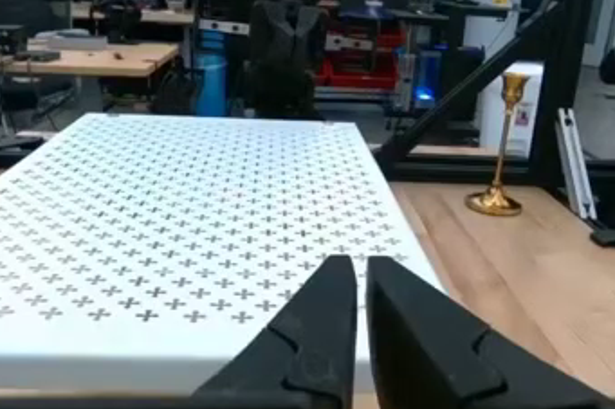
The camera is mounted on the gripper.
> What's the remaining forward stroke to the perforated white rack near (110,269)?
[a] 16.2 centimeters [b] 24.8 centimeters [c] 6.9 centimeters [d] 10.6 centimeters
[d]
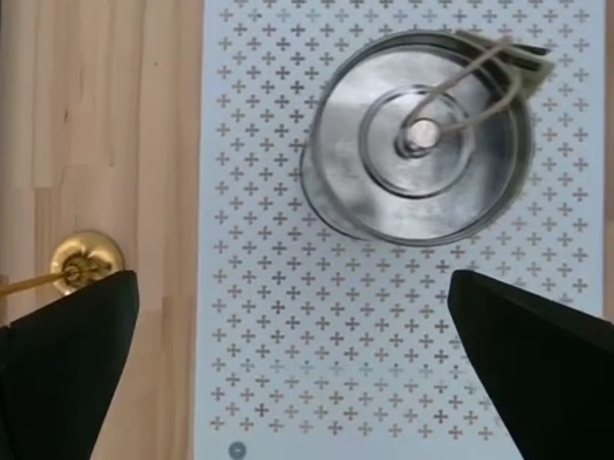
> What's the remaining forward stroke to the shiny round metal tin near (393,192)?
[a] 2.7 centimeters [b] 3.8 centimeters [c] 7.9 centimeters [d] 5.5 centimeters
[d]
